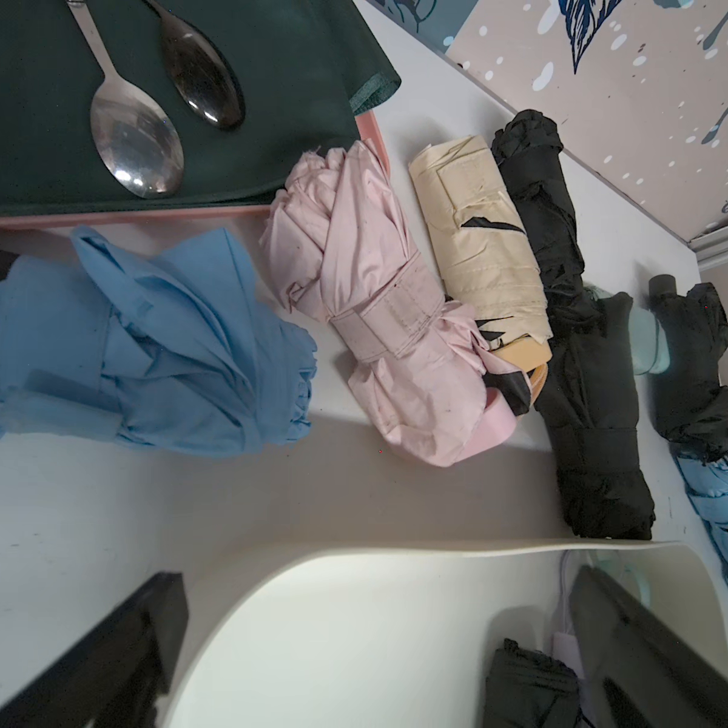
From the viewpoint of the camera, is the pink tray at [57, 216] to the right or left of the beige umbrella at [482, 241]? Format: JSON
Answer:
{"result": "left"}
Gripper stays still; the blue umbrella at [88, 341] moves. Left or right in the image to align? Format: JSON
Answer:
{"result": "right"}
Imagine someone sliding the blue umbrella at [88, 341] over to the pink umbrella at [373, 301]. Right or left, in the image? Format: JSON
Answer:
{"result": "right"}
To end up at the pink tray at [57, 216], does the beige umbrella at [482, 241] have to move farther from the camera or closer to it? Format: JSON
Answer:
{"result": "closer"}
